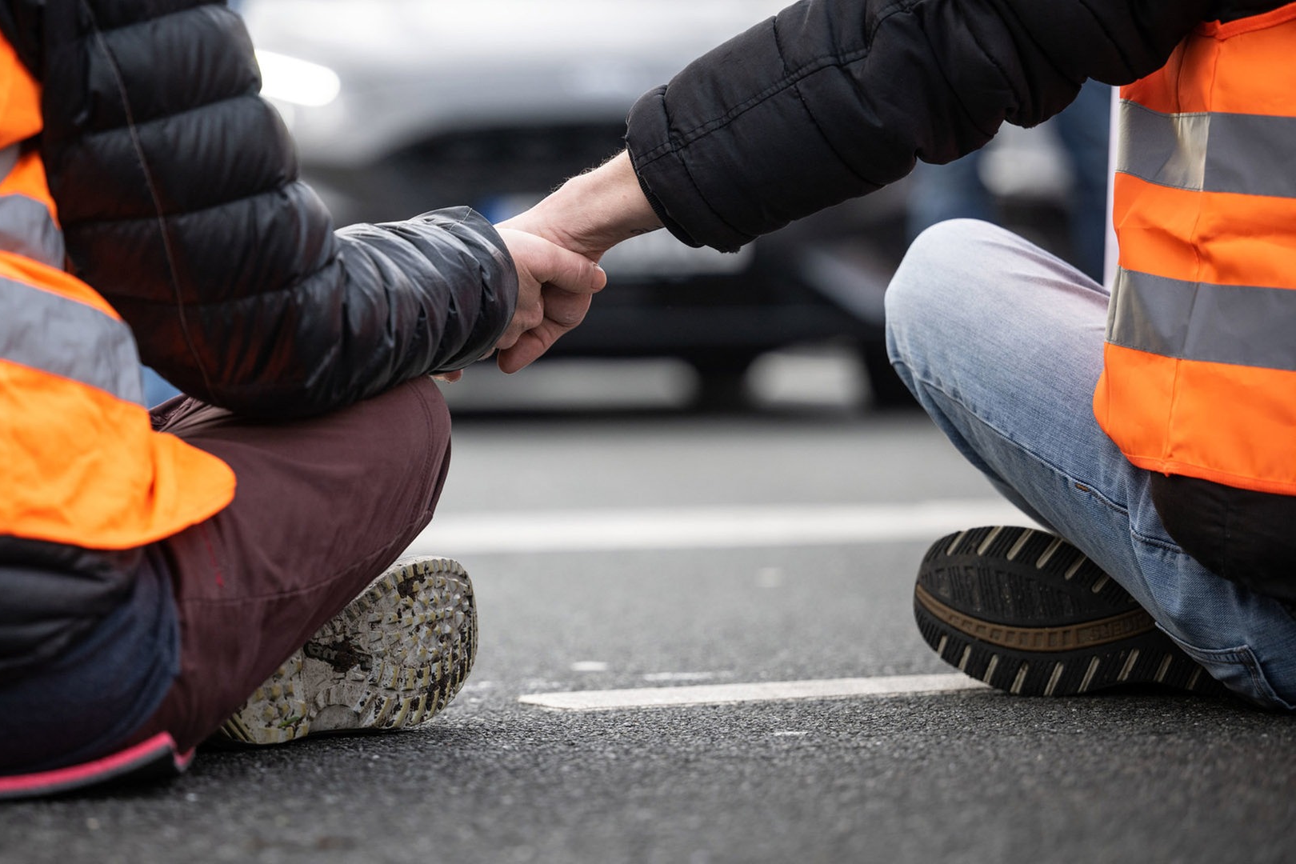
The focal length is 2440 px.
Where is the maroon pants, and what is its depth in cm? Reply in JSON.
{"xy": [290, 535], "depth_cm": 173.0}
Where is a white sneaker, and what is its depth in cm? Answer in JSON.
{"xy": [374, 662], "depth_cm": 191.6}
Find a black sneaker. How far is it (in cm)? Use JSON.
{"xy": [1042, 617], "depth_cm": 201.2}
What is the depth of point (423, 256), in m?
1.81
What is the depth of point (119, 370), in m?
1.62
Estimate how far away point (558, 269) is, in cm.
201.7
